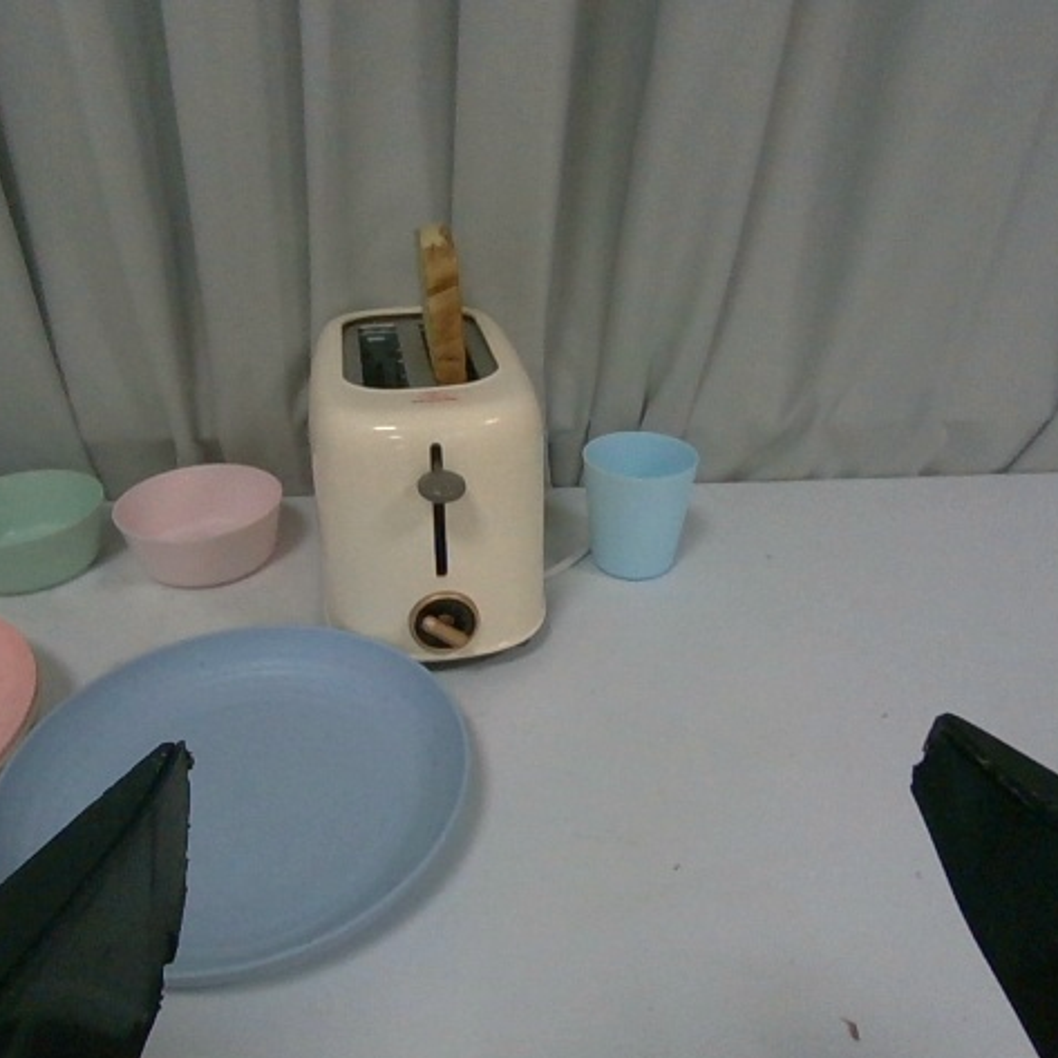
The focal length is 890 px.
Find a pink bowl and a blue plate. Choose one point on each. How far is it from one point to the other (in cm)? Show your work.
Pink bowl: at (213, 504), depth ≈ 68.3 cm
Blue plate: at (327, 743), depth ≈ 47.7 cm
Offset across the image ≈ 18.0 cm
Depth offset = 68.3 - 47.7 = 20.6 cm
Distance = √(offset across the image² + depth offset²) = √(18.0² + 20.6²) = 27.4 cm
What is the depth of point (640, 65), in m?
0.561
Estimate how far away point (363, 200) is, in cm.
59.2
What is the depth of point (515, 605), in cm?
51.6
